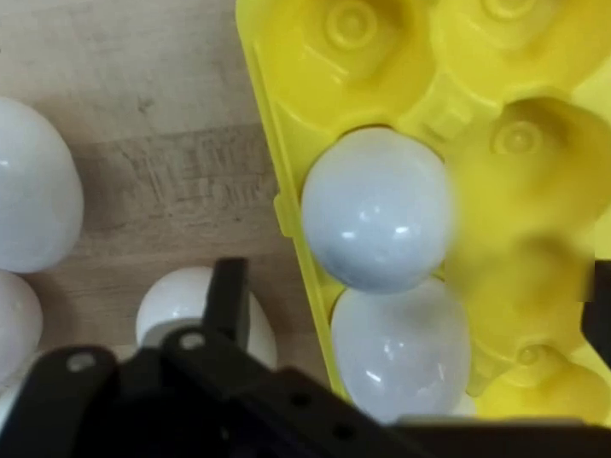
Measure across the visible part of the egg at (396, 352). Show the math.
Actual size ≈ 4.1 cm
Opposite edges: (336, 361), (469, 342)
Size in the image = √((469 - 336)² + (361 - 342)²) = 134 px
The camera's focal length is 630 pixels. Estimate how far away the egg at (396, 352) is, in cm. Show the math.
Distance from the camera = focal length × actual size / size in the image = 630 × 4.1 / 134 = 19.3 cm
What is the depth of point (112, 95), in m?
0.208
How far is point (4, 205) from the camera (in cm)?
18.8
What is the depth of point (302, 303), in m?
0.248
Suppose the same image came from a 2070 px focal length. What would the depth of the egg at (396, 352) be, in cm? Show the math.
Distance from the camera = focal length × actual size / size in the image = 2070 × 4.1 / 134 = 63.3 cm
